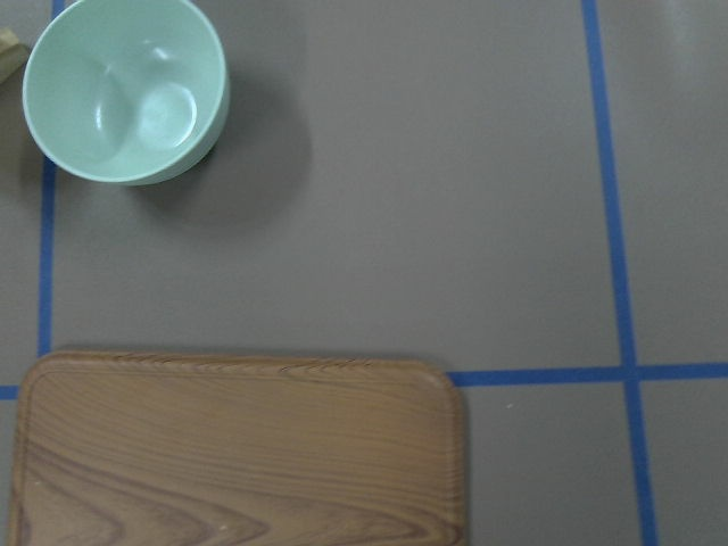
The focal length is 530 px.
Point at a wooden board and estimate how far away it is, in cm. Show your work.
Pixel: (145, 449)
Edges: (16, 449), (462, 449)
Size in the image = 462 − 16 = 446 px
Real size ≈ 30.0 cm
Depth = focal length × real size ÷ size in the image = 530 × 30.0 ÷ 446 = 35.7 cm
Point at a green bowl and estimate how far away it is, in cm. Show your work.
Pixel: (127, 84)
Edges: (23, 92), (229, 92)
Size in the image = 229 − 23 = 206 px
Real size ≈ 13.6 cm
Depth = focal length × real size ÷ size in the image = 530 × 13.6 ÷ 206 = 35.0 cm
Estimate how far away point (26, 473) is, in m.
0.355
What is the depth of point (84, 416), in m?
0.358
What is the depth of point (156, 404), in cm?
35.5
